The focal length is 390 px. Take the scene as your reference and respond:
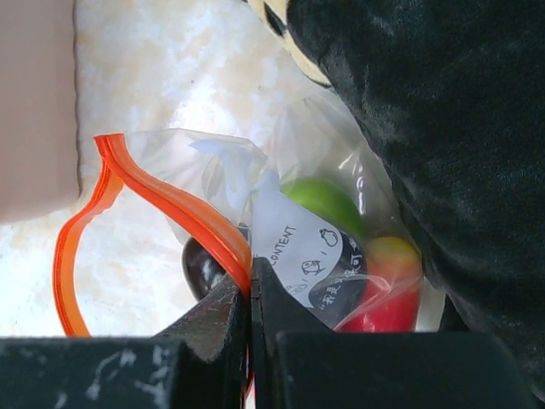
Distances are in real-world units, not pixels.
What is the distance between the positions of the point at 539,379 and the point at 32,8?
41.3 centimetres

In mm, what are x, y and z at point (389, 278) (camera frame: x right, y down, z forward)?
(79, 50, 264)

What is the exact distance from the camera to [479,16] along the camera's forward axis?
0.474 feet

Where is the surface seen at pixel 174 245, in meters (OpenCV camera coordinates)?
(-0.092, 0.038, 0.365)

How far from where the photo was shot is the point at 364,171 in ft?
1.061

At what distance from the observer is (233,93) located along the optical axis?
343mm

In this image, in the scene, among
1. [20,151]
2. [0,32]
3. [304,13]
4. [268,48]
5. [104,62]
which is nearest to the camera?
[304,13]

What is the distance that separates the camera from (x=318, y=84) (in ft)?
1.031

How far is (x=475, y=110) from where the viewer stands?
0.157m

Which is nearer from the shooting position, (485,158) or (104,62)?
(485,158)

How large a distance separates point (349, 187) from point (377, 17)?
6.27 inches

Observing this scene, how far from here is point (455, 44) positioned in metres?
0.154

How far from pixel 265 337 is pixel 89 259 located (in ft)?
1.187

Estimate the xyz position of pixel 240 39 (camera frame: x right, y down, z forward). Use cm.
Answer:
(-2.8, -14.4, 33.8)

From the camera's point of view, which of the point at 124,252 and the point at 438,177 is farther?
the point at 124,252

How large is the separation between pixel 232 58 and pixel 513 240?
0.264m

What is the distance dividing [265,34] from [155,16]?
0.105 metres

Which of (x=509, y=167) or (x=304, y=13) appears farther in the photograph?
(x=304, y=13)

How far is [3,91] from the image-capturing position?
26.9 centimetres

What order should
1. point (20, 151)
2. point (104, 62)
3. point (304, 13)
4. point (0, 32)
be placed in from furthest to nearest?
point (104, 62) → point (20, 151) → point (0, 32) → point (304, 13)

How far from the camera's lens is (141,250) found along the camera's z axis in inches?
14.63

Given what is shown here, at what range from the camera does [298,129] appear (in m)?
0.334

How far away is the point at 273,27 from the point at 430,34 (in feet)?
0.525
